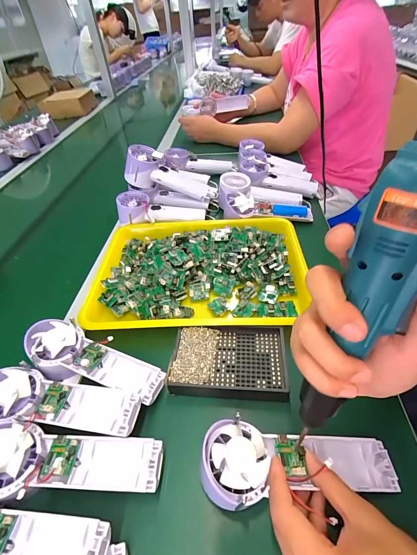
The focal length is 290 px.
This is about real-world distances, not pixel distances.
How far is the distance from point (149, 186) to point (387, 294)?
51.7 cm

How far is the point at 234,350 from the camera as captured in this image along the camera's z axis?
1.187 ft

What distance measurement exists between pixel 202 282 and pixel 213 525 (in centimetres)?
28.7

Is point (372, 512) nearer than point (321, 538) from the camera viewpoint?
No

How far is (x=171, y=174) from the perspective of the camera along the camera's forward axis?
57.7 cm

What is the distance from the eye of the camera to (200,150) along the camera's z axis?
863 millimetres

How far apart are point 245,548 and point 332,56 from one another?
936 mm

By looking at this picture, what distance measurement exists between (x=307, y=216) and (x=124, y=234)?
0.357 meters

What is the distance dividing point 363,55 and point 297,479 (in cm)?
91.8

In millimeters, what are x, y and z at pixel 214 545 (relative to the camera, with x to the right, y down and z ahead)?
(5, 229, 245)

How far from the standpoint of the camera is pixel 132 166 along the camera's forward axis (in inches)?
21.42

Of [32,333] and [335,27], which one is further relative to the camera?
[335,27]

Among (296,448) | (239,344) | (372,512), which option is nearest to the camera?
(372,512)

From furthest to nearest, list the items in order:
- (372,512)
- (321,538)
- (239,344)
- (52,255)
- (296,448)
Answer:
1. (52,255)
2. (239,344)
3. (296,448)
4. (372,512)
5. (321,538)

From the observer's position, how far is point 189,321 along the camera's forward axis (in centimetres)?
38.0

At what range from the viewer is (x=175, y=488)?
276 millimetres

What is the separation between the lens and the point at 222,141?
891 mm

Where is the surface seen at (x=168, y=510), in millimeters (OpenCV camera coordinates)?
(-37, 214, 262)

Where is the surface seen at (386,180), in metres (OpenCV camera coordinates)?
(0.094, -0.051, 0.152)

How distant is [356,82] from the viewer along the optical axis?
736 mm

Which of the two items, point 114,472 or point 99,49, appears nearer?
point 114,472

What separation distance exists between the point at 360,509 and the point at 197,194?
20.66 inches

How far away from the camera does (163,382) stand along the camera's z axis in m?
0.327
